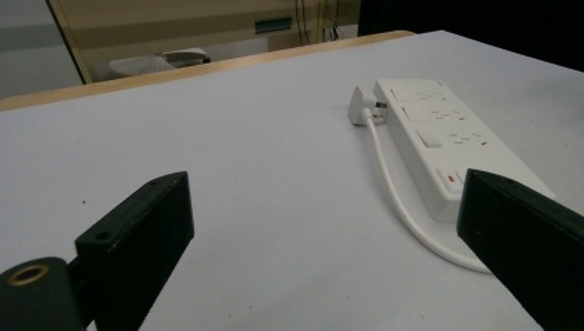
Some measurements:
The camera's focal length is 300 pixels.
ok so the spot at pixel [488, 246] and the spot at pixel [106, 148], which one is further away from the camera in this shot -> the spot at pixel [106, 148]
Could you figure out which of the spot at pixel [254, 69] and the spot at pixel [372, 259] is farther away? -> the spot at pixel [254, 69]
What's the distance to the spot at pixel [373, 71] from the camera position? -> 18.0 in
What's the length of the vector from the spot at pixel [372, 259] to the spot at pixel [65, 153]? -> 11.6 in
Assess if the spot at pixel [65, 153] is at a larger distance from the camera than the spot at pixel [232, 87]. -> no
what's the real distance the spot at pixel [232, 87] to the spot at pixel [106, 148] -> 6.8 in
Give an estimate of the distance between the spot at pixel [373, 71] and the spot at pixel [488, 246]. -> 16.4 in
